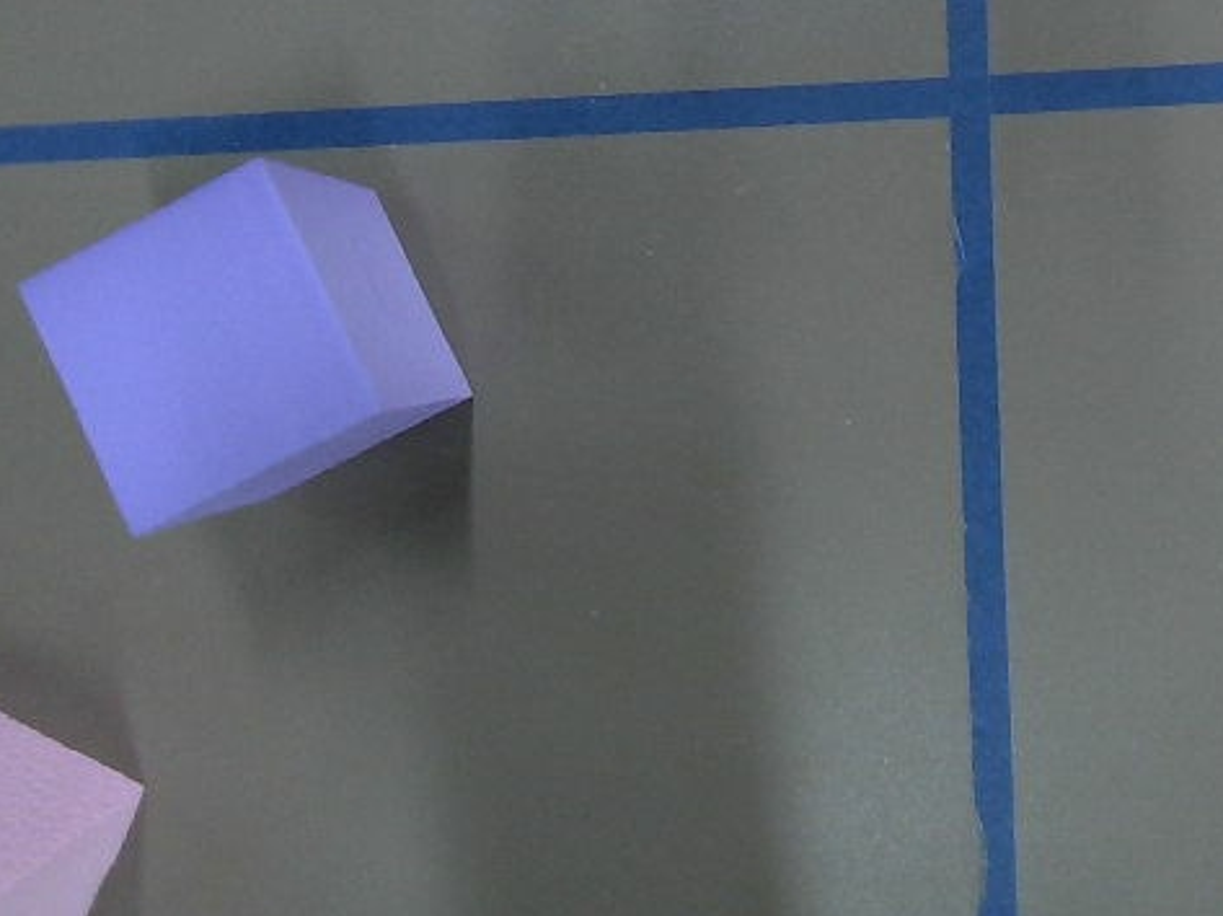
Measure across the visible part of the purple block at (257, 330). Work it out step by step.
Real size ≈ 8.4 cm
Endpoints: (78, 420), (406, 256)
Size in the image = √((406 − 78)² + (420 − 256)²) = 367 px
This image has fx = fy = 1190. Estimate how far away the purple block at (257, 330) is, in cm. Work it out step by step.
Distance = focal length × real size ÷ size in the image = 1190 × 8.4 ÷ 367 = 27.2 cm
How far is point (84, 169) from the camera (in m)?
0.321
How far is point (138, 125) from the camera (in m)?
0.319
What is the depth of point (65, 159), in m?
0.321
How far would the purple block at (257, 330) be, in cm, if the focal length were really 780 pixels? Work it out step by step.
Distance = focal length × real size ÷ size in the image = 780 × 8.4 ÷ 367 = 17.9 cm
